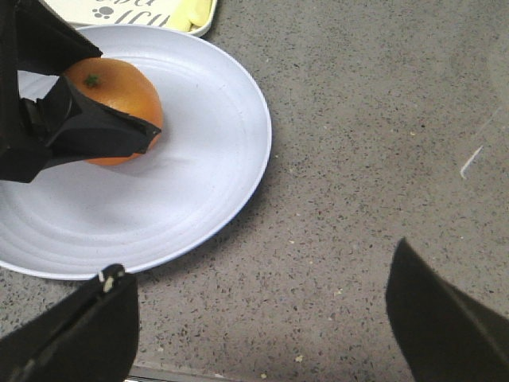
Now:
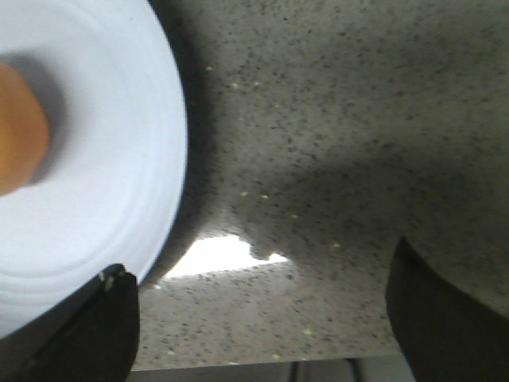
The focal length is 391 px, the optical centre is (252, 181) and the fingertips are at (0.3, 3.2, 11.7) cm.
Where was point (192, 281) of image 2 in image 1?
[208, 289]
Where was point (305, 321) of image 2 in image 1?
[298, 350]
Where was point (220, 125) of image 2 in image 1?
[273, 189]
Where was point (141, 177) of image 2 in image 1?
[202, 199]
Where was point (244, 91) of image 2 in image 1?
[296, 176]
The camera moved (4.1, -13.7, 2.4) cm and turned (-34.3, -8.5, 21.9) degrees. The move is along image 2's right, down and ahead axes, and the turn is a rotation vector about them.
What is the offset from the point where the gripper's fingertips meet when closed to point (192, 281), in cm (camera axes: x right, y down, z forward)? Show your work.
Match in image 1: (208, 289)
Lens distortion: small
Without the rotation = (208, 289) rotated by (34.3, 8.5, -21.9) degrees = (264, 50)
Shift in y = 50 - 281 = -231 px
Pixels from centre = 50 - 181 = -131 px
Depth = (focal length · move down - pixels from centre · move ahead) / shift = (391 · (-13.7) - (-131) · 2.4) / (-231) = (-5356.7 - (-314.4)) / (-231) = -5042.3 / (-231) = 21.8 cm
Right of the camera = (x - centre x) · depth / focal length = (192 - 252) · 21.8 / 391 = -3.3 cm
Down from the camera = (y - centre y) · depth / focal length = (281 - 181) · 21.8 / 391 = 5.6 cm
Offset = (right, down, depth) - fingertips = (-3.3, 5.6, 21.8) - (0.3, 3.2, 11.7) = (-3.6, 2.4, 10.1) cm
Would the fingertips close on that exact spot? no
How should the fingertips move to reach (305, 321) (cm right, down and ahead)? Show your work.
Match in image 1: (298, 350)
Lens distortion: small
Without the rotation = (298, 350) rotated by (34.3, 8.5, -21.9) degrees = (369, 72)
Shift in y = 72 - 321 = -249 px
Pixels from centre = 72 - 181 = -109 px
Depth = (focal length · move down - pixels from centre · move ahead) / shift = (391 · (-13.7) - (-109) · 2.4) / (-249) = (-5356.7 - (-261.6)) / (-249) = -5095.1 / (-249) = 20.5 cm
Right of the camera = (x - centre x) · depth / focal length = (305 - 252) · 20.5 / 391 = 2.8 cm
Down from the camera = (y - centre y) · depth / focal length = (321 - 181) · 20.5 / 391 = 7.3 cm
Offset = (right, down, depth) - fingertips = (2.8, 7.3, 20.5) - (0.3, 3.2, 11.7) = (2.5, 4.1, 8.8) cm
Would the fingertips close on that exact spot? no
